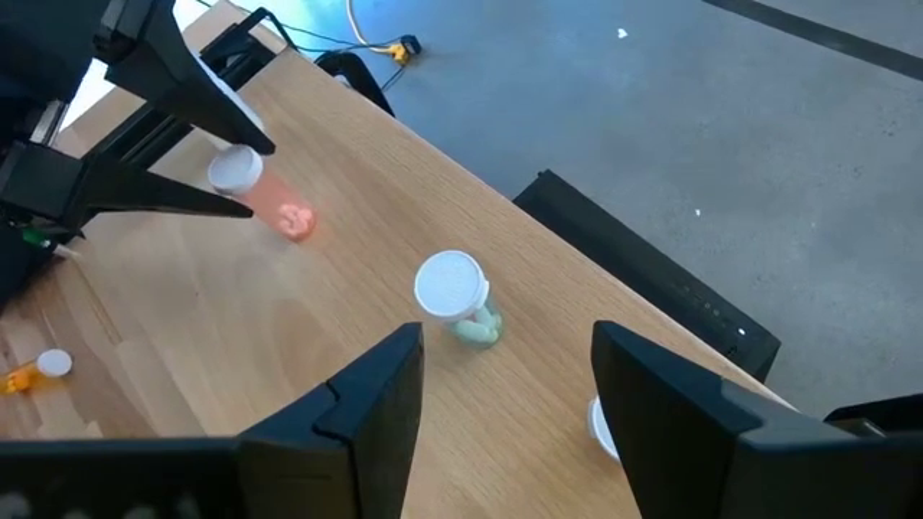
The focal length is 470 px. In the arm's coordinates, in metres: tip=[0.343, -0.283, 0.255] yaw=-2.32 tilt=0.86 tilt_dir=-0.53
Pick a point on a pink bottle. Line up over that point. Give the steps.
Pink bottle: at (238, 179)
Where the gripper would land: (556, 413)
Offset right in the image ≈ -0.160 m
Offset up in the image ≈ 0.123 m
Image right, in the arm's axes = (cos(yaw), sin(yaw)) = (cos(-2.32), sin(-2.32)) = (-0.681, -0.732)
Image up, in the arm's axes = (-sin(yaw), cos(yaw)) = (0.732, -0.681)
Move = offset right · image right + offset up · image up = -0.160 · (-0.681, -0.732) + 0.123 · (0.732, -0.681) = (0.199, 0.033) m
Goal = tip + move = (0.343, -0.283) + (0.199, 0.033) = (0.542, -0.250) m
Length of the move = √(0.199² + 0.033²) = 0.202 m
Lined up to begin with (within 0.02 m)? 0.202 ≥ 0.02, so no
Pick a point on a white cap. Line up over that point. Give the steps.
White cap: at (450, 283)
Where the gripper would land: (556, 413)
Offset right in the image ≈ -0.031 m
Offset up in the image ≈ 0.039 m
Image right, in the arm's axes = (cos(yaw), sin(yaw)) = (cos(-2.32), sin(-2.32)) = (-0.681, -0.732)
Image up, in the arm's axes = (-sin(yaw), cos(yaw)) = (0.732, -0.681)
Move = offset right · image right + offset up · image up = -0.031 · (-0.681, -0.732) + 0.039 · (0.732, -0.681) = (0.050, -0.004) m
Goal = tip + move = (0.343, -0.283) + (0.050, -0.004) = (0.393, -0.287) m
Length of the move = √(0.050² + (-0.004)²) = 0.050 m
Lined up to begin with (within 0.02 m)? 0.050 ≥ 0.02, so no
